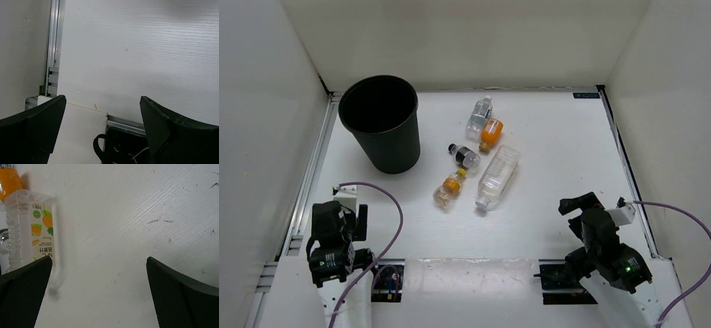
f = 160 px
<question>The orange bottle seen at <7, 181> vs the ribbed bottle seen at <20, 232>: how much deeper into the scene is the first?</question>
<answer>approx. 3.3 inches</answer>
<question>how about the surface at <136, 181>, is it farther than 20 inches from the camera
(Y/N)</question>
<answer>N</answer>
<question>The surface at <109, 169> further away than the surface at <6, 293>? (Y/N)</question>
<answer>Y</answer>
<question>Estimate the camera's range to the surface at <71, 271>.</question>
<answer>approx. 13.2 inches</answer>
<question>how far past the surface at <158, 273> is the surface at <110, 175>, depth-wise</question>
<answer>approx. 6.1 inches</answer>
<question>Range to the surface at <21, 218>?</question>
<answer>approx. 11.9 inches</answer>
